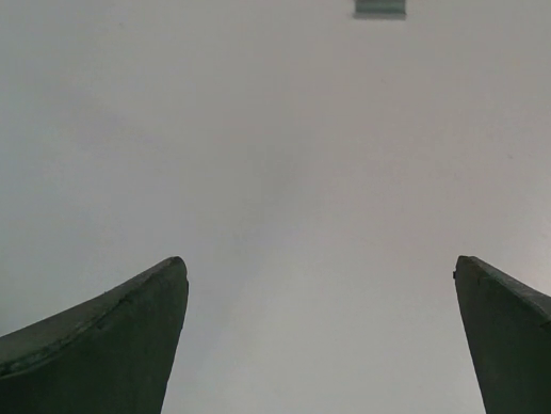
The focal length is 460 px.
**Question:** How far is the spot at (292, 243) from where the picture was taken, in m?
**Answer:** 0.296 m

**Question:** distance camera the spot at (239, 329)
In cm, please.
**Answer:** 29.6 cm

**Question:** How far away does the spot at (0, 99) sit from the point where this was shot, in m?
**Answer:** 0.339 m

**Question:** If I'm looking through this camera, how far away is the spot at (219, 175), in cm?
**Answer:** 30.9 cm

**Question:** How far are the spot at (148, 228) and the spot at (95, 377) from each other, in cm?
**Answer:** 22.5 cm

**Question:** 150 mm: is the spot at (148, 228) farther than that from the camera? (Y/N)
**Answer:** Y

